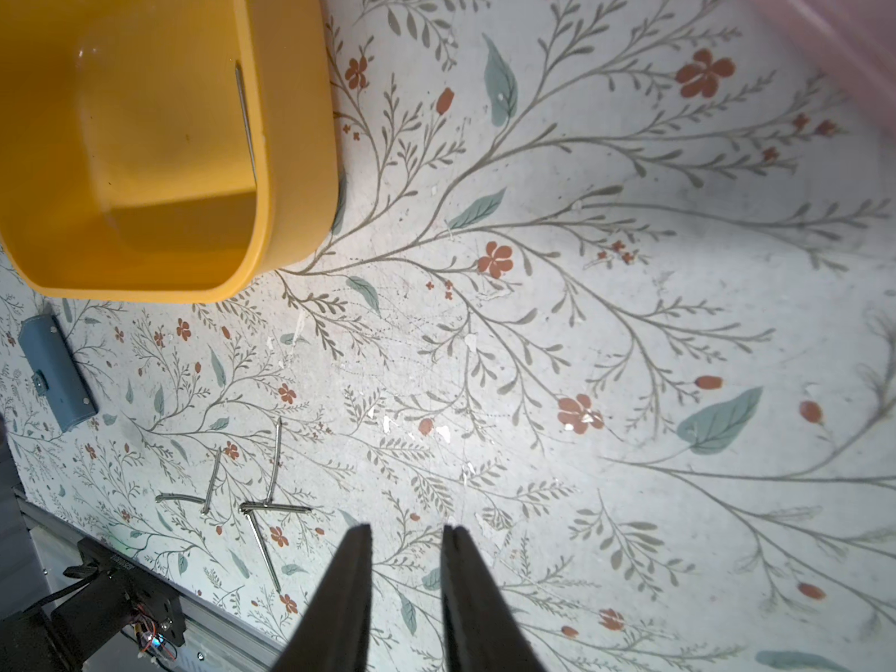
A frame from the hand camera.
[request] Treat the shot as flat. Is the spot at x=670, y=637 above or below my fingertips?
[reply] below
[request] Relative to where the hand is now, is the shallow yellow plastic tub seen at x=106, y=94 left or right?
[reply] left
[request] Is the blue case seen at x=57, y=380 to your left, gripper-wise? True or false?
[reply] true
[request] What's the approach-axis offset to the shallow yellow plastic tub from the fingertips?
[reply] 236 millimeters
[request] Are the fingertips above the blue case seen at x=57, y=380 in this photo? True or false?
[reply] false
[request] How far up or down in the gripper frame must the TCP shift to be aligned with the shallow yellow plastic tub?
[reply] up 107 millimeters
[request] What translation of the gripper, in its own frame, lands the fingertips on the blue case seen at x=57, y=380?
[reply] left 350 millimeters, down 120 millimeters, forward 246 millimeters
